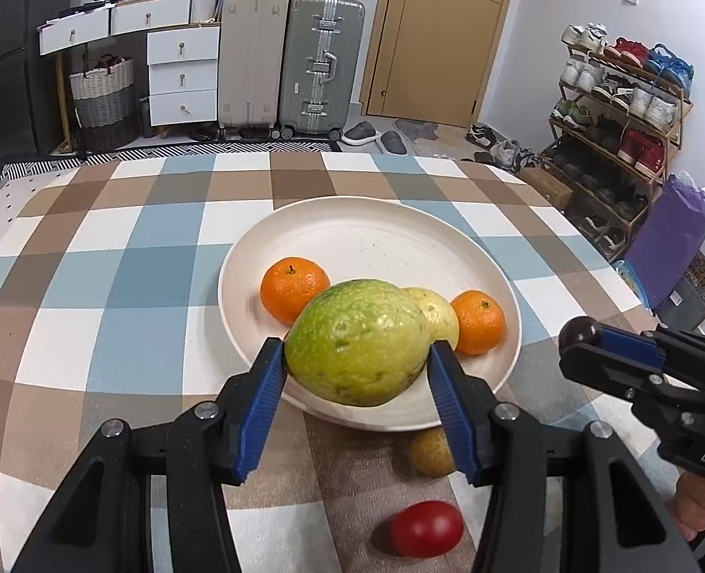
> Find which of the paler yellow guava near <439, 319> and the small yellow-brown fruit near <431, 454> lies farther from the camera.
The paler yellow guava.
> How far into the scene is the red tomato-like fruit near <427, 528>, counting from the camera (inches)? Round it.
4 in.
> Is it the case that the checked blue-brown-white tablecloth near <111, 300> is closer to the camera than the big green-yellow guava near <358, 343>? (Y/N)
N.
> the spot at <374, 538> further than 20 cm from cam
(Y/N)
N.
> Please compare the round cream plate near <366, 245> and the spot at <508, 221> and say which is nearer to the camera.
The round cream plate near <366, 245>.
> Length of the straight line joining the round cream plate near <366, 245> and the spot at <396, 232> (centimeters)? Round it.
3 cm.
